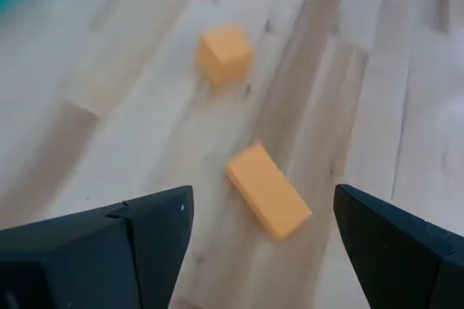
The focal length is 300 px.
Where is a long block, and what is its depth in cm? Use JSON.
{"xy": [268, 192], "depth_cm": 19.8}
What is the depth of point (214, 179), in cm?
20.9
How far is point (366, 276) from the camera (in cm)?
8.5
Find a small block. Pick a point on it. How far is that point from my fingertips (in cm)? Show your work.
Where the fingertips would meet: pixel (265, 199), depth ~ 11.0 cm
Small block: pixel (224, 52), depth ~ 21.6 cm
Ahead = object depth - fingertip depth = 21.6 - 11.0 = 10.6 cm
Right of the fingertips ~ -2.0 cm
Down from the fingertips ~ -8.9 cm
Straight-line distance = sqrt(ahead**2 + right**2 + down**2) = sqrt(10.6**2 + (-2.0)**2 + (-8.9)**2) = 14.0 cm
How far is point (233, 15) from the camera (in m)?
0.272
